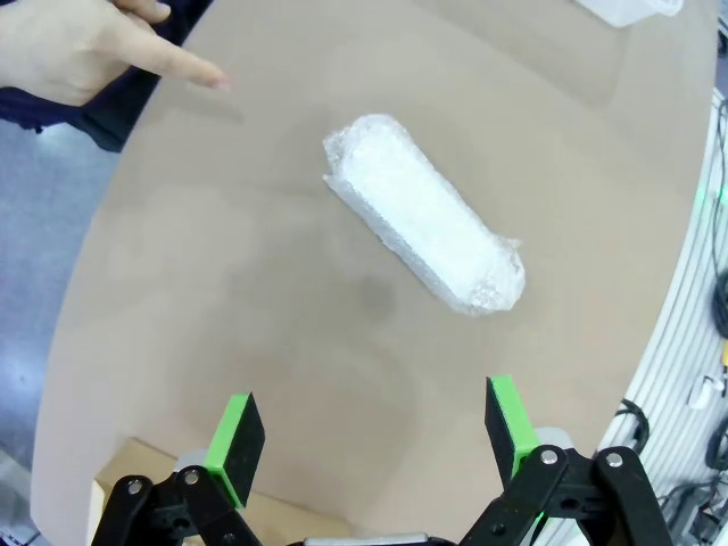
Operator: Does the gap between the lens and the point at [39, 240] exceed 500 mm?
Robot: yes
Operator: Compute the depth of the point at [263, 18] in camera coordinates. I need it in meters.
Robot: about 0.335 m
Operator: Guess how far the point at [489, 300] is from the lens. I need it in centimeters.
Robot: about 29.9 cm
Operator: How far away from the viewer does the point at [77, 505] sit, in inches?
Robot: about 13.8 in
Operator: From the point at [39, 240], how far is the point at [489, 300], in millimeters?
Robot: about 1570 mm
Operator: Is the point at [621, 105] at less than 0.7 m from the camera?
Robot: yes
